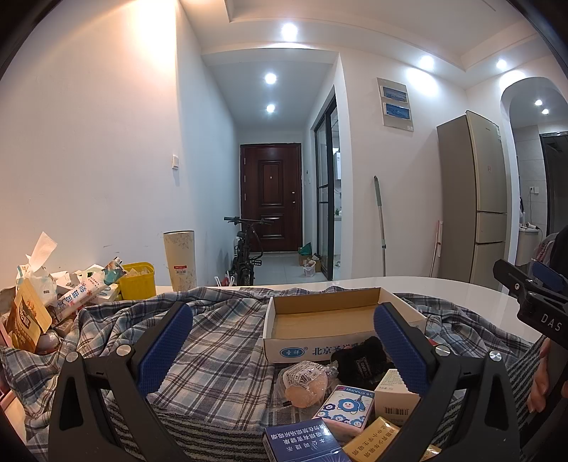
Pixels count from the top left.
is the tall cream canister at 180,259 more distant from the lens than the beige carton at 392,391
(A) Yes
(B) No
A
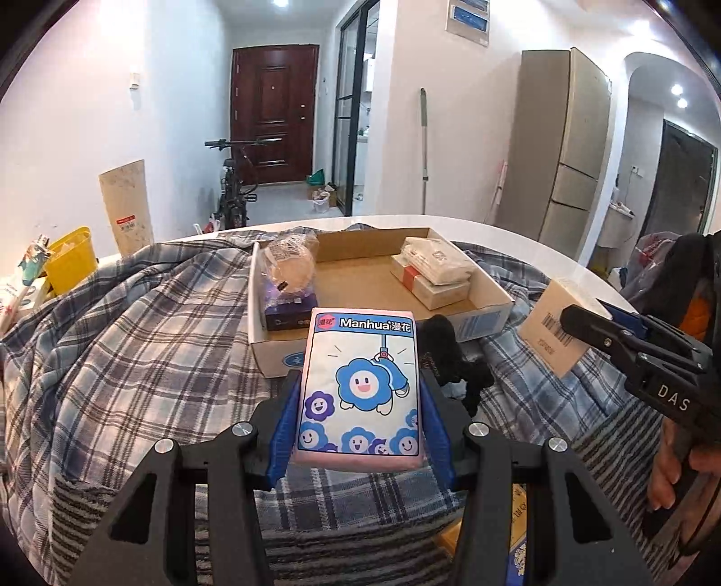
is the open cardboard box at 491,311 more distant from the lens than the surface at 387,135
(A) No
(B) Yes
A
